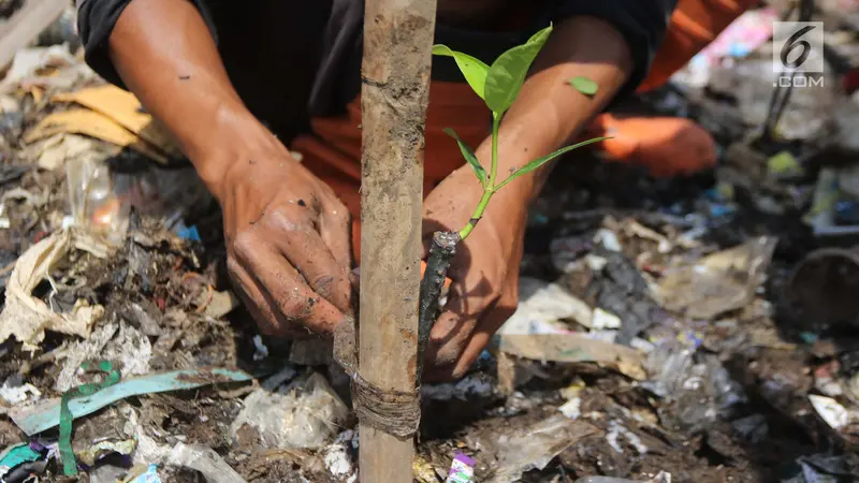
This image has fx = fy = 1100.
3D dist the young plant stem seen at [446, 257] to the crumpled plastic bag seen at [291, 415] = 0.277 metres.
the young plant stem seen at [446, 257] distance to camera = 0.669 metres.
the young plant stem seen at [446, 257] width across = 0.014 metres.
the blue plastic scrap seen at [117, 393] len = 0.190 metres.
